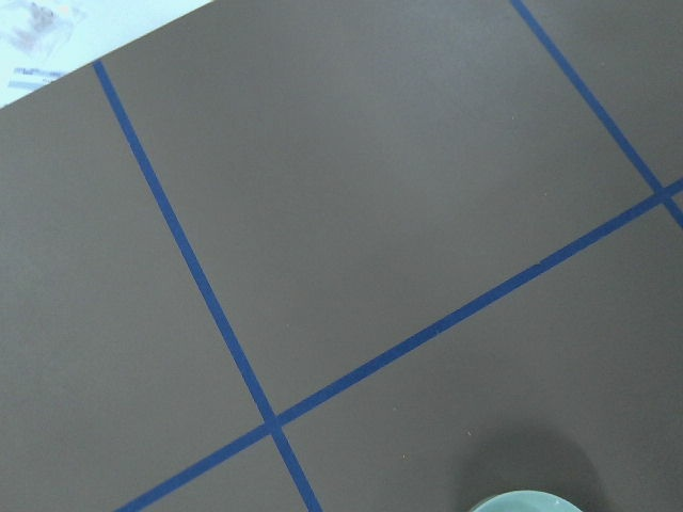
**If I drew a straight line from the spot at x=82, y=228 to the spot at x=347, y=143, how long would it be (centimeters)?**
Approximately 26.2 cm.

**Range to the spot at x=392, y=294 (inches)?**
Approximately 17.4 in.

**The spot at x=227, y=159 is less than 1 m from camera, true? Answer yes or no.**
Yes.

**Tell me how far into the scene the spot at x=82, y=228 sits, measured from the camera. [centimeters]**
Approximately 46.5 cm.

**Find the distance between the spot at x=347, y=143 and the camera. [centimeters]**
Approximately 47.2 cm.

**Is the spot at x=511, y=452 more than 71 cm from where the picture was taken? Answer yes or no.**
No.

